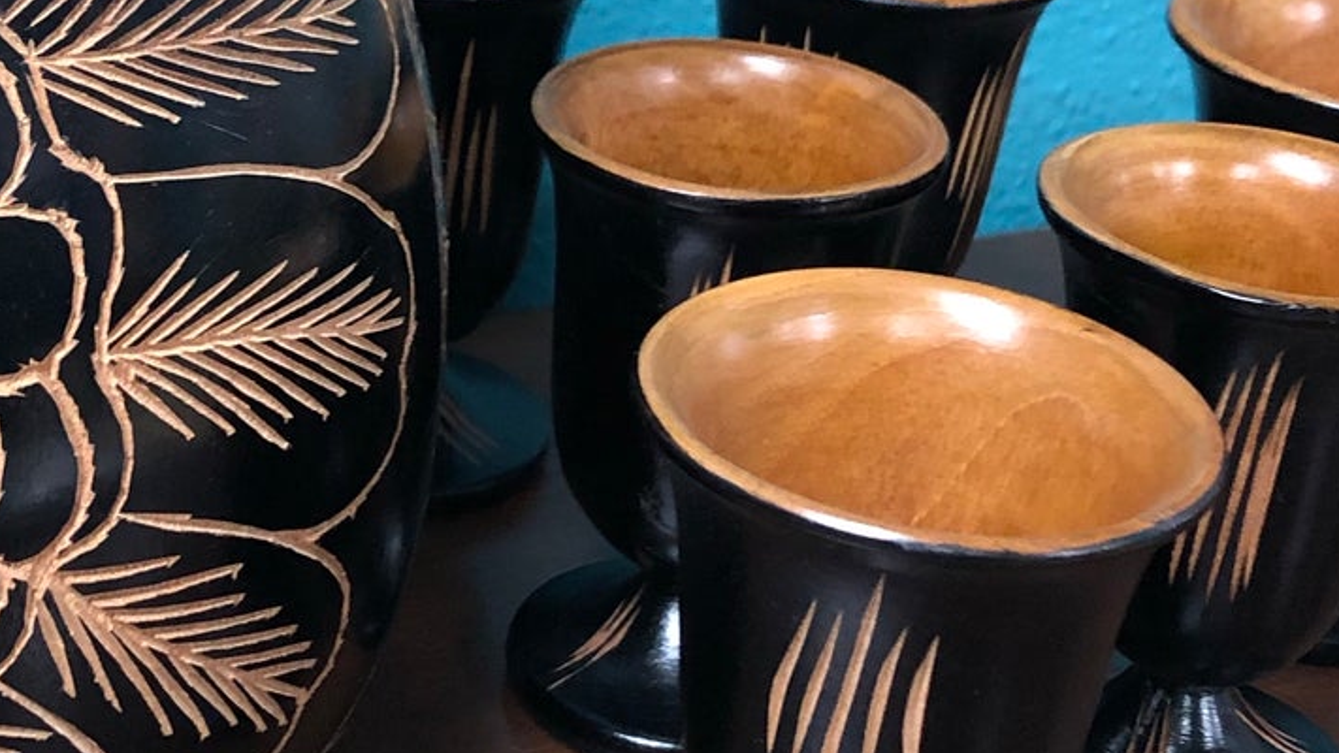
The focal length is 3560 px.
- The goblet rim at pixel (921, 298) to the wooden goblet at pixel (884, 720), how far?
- approx 66 mm
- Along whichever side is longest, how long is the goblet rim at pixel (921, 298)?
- My estimate is 72 mm.
